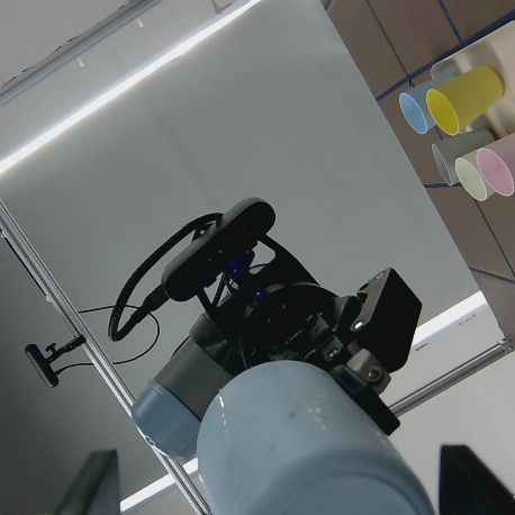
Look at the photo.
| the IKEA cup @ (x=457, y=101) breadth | 6.5 centimetres |
